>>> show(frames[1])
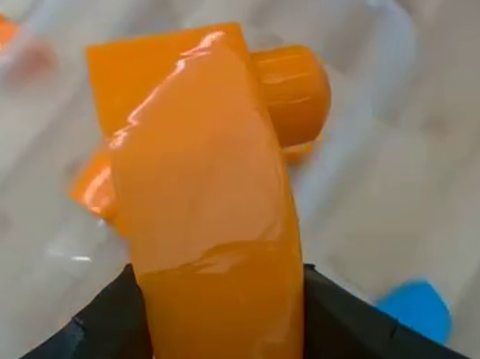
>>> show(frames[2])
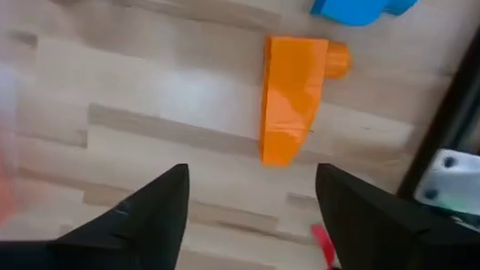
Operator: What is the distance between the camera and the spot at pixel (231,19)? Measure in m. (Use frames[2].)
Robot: 0.224m
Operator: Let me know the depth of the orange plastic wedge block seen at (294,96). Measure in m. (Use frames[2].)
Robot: 0.215m
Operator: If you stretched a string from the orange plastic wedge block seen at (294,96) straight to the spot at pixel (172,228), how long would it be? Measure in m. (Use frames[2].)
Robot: 0.154m
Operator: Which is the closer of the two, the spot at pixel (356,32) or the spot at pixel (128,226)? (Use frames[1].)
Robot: The spot at pixel (128,226)
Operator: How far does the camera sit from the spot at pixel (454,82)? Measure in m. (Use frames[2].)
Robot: 0.241m
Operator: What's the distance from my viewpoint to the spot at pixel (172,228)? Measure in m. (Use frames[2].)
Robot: 0.082m
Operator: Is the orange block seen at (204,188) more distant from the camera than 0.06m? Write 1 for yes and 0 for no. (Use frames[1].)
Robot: 1
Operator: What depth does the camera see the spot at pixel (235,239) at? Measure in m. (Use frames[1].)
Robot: 0.089m
